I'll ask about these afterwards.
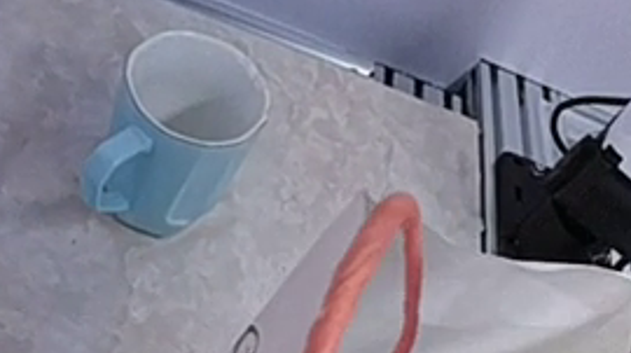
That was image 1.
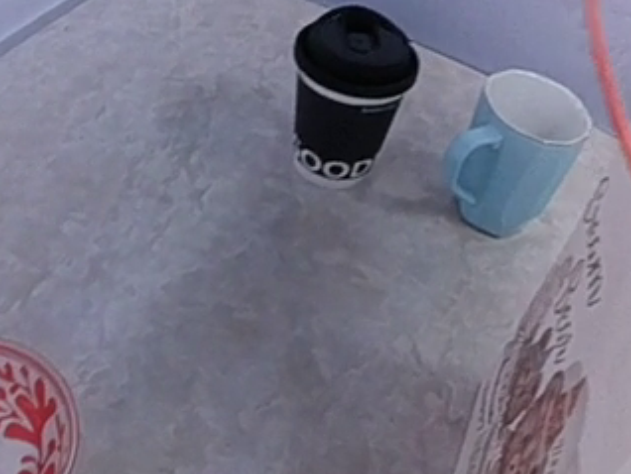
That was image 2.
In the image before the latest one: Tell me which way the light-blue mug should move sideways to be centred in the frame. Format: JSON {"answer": "right"}
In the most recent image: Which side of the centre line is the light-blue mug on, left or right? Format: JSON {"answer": "right"}
